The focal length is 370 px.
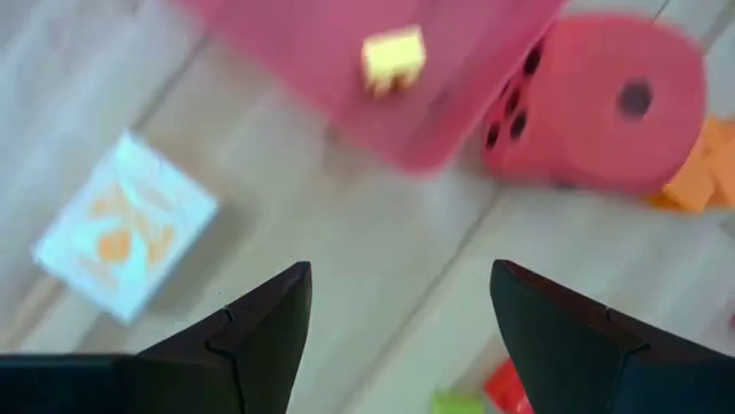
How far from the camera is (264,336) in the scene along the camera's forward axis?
0.232 feet

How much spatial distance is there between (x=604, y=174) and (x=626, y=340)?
0.14m

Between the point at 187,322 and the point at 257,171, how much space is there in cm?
10.9

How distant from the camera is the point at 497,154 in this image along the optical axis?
0.21 metres

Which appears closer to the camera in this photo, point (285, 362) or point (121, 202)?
point (285, 362)

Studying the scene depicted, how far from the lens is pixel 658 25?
0.17m

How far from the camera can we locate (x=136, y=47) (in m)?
0.23

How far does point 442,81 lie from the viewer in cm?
24.2

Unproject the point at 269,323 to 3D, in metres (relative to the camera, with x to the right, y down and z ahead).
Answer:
(-0.020, 0.022, 0.072)

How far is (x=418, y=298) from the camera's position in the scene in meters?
0.25

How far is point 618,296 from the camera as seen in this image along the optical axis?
265 mm

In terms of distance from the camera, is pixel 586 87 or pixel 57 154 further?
pixel 57 154

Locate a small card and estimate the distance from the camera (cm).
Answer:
(124, 224), 21.6 cm

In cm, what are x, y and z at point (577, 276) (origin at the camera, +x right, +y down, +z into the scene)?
(14.6, 4.7, 26.1)

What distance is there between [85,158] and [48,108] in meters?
0.04

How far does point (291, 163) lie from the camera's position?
238 mm

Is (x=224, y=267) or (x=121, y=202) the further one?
(x=224, y=267)

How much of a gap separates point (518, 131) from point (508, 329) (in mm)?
124
